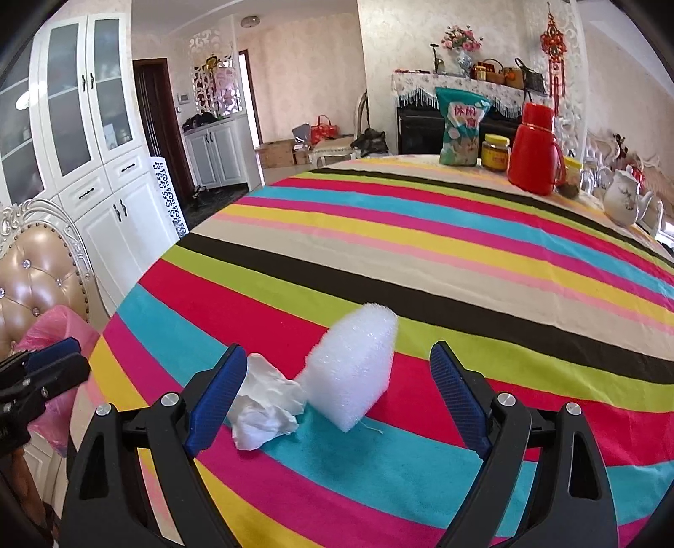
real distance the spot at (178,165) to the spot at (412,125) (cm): 269.4
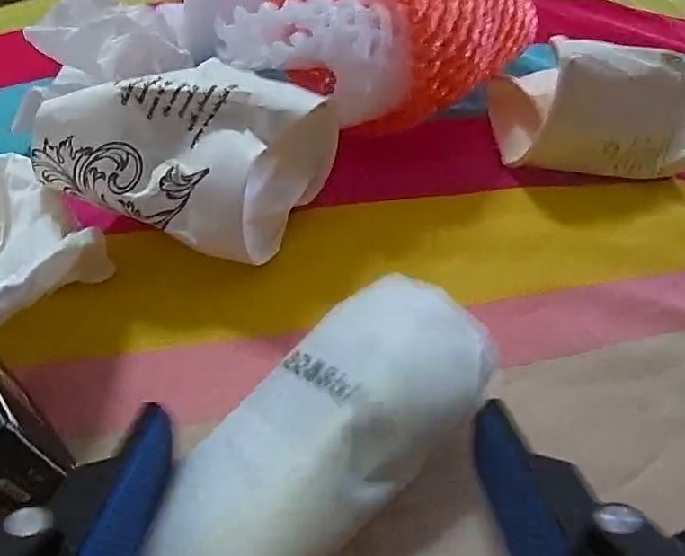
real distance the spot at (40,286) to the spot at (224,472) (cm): 6.2
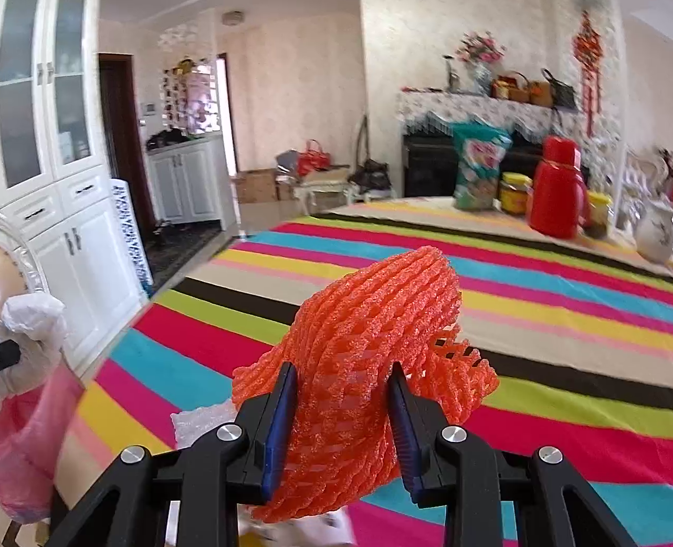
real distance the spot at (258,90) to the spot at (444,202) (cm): 380.0
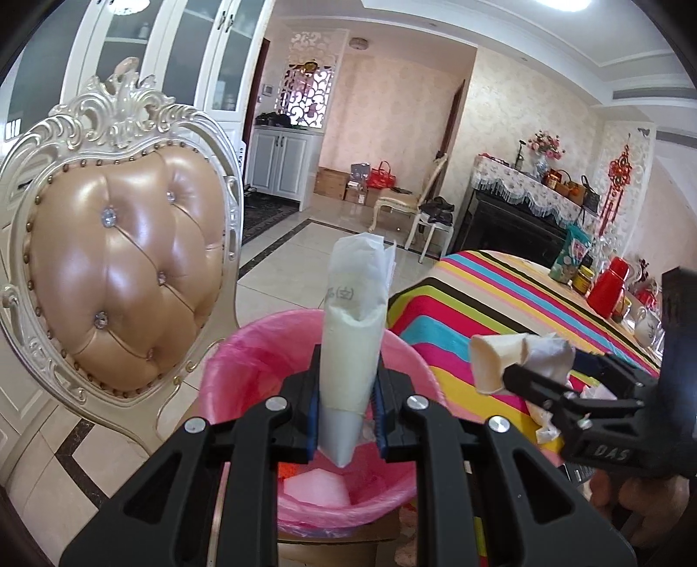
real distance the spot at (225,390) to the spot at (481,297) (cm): 53.5
